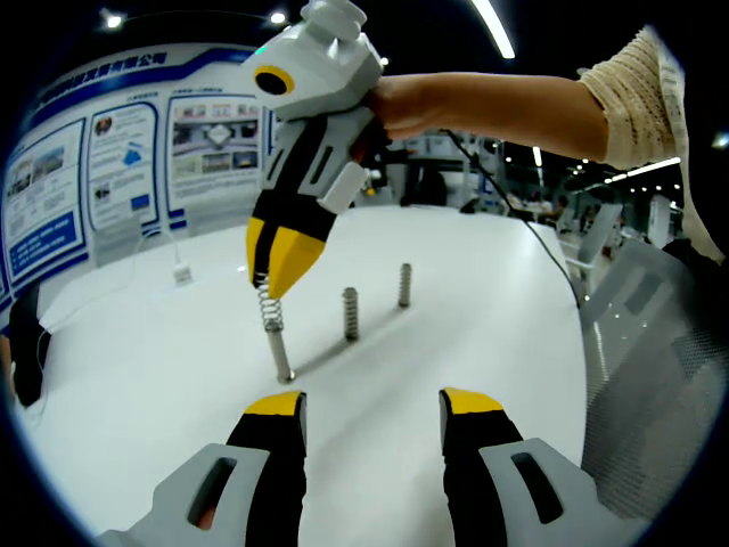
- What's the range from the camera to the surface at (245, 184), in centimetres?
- roughly 188.4 centimetres
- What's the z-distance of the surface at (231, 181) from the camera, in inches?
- roughly 69.8 inches
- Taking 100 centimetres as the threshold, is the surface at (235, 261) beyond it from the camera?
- no
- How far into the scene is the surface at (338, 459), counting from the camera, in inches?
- roughly 4.9 inches
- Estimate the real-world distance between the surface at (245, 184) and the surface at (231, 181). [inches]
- roughly 5.6 inches
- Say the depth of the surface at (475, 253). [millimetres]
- roughly 571 millimetres
